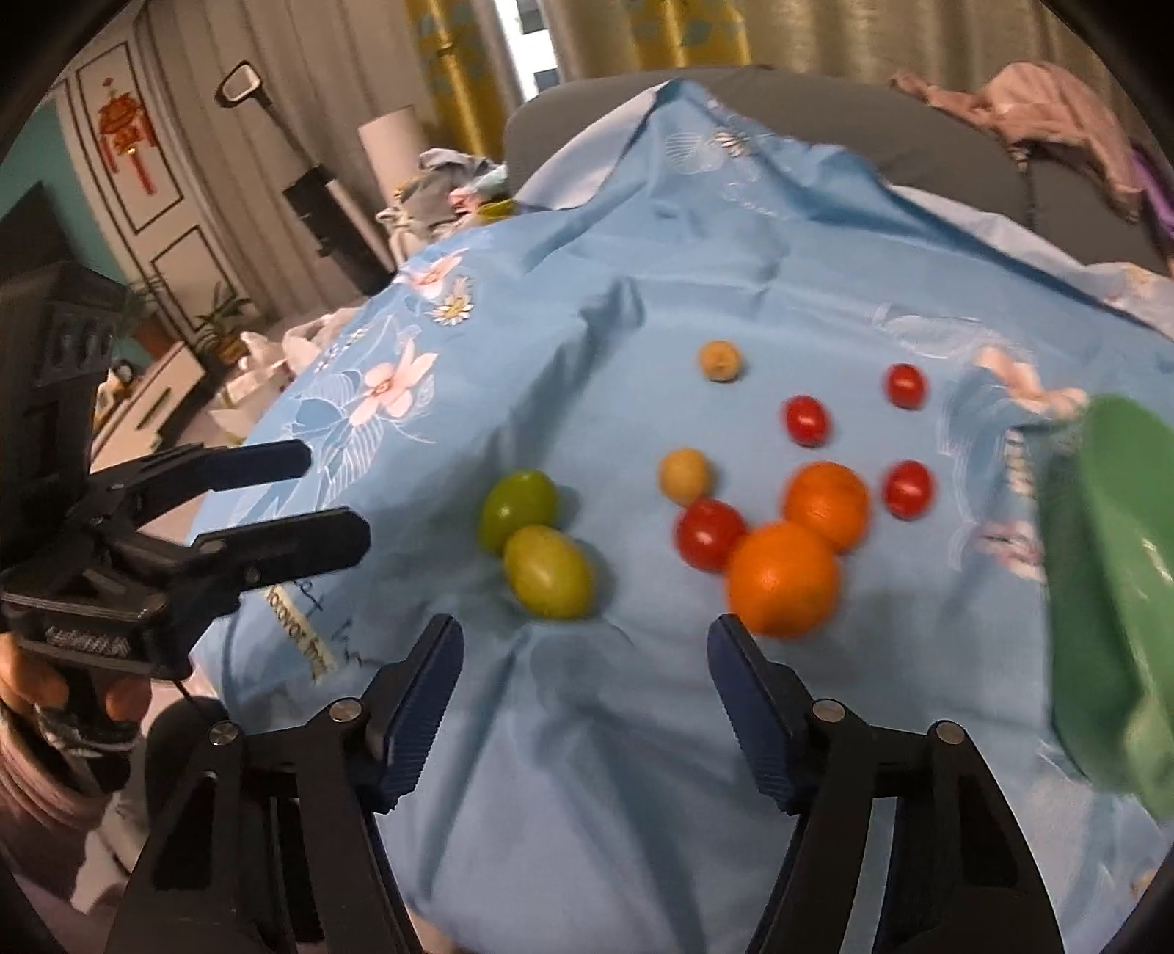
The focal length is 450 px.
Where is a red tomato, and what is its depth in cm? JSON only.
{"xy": [711, 528], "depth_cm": 18.0}
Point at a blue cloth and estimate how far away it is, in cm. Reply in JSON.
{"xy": [585, 809], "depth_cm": 12.9}
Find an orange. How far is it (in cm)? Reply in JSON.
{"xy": [784, 571], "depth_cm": 14.5}
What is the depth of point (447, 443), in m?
0.278
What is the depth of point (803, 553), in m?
0.146
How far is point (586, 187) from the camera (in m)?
0.523
